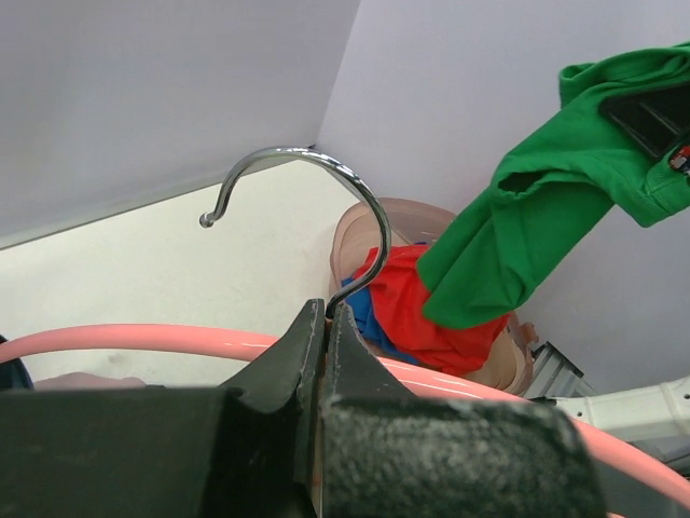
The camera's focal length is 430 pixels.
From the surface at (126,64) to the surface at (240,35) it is 20.3cm.
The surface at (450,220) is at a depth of 88.6cm.
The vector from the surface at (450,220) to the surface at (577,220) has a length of 46.6cm.
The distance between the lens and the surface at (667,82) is 34.5cm.
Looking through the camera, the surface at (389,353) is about 69.4cm away.
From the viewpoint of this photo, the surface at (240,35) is 72.7cm away.
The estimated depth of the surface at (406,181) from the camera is 95.5cm.
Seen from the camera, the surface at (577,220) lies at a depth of 42.2cm.
